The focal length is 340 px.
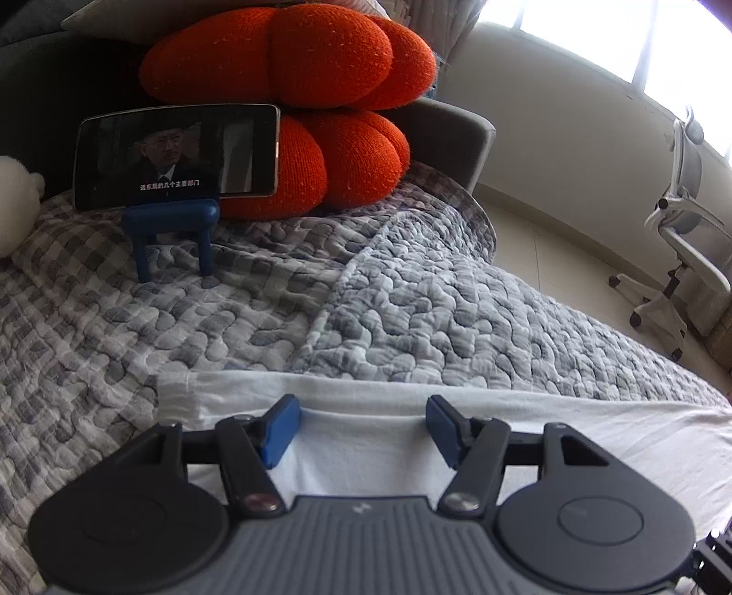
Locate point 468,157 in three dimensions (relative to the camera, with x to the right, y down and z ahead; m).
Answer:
(0.166, -0.252, 0.462)

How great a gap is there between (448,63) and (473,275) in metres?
1.83

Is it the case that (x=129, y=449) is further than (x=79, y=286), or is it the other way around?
(x=79, y=286)

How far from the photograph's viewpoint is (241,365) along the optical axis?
0.19 meters

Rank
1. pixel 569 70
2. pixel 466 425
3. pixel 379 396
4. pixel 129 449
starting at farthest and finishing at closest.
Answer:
pixel 569 70 > pixel 379 396 > pixel 466 425 > pixel 129 449

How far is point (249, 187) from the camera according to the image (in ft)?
0.76

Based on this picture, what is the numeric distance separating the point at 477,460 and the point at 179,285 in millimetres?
232

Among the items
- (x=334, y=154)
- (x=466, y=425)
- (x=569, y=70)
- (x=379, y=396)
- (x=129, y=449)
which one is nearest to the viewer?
(x=129, y=449)

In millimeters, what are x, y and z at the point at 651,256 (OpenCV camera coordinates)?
(1782, -407, 1496)

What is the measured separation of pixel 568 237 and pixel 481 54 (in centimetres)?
116.4

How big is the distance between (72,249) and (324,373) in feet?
0.82

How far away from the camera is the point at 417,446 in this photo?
144 millimetres

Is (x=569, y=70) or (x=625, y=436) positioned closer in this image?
(x=625, y=436)

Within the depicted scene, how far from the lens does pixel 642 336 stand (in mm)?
1141

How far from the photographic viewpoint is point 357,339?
201mm

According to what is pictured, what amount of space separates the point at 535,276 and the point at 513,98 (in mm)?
1038

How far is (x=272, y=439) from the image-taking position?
10.0cm

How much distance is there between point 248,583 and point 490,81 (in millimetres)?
2050

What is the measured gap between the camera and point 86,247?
0.719 feet

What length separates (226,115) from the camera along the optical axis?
8.16 inches

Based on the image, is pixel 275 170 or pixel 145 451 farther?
pixel 275 170

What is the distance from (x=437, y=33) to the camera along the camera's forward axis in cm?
127.8

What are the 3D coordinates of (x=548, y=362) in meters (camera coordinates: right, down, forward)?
(0.139, 0.029, 0.225)
